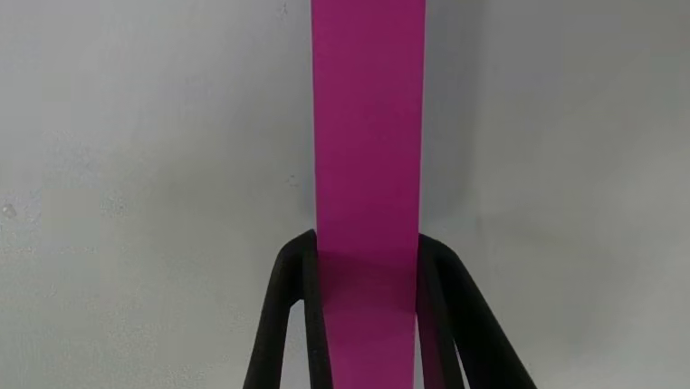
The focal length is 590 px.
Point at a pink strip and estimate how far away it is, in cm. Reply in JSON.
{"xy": [365, 12], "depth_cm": 9.5}
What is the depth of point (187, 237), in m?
0.132
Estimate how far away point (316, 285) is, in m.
0.106
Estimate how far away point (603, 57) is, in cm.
12.1
